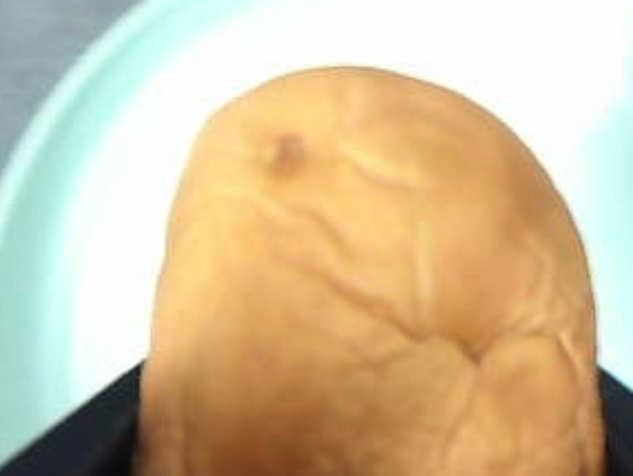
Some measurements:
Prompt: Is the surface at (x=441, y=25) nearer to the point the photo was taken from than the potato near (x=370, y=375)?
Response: nope

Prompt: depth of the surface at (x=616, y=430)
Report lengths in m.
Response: 0.102 metres

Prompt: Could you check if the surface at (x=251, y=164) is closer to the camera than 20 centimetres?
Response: yep

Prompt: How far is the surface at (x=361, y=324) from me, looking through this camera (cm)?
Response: 9.3 centimetres

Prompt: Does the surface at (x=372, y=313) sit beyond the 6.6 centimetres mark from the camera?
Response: yep

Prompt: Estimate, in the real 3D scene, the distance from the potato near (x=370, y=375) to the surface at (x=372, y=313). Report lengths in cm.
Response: 0.6 centimetres

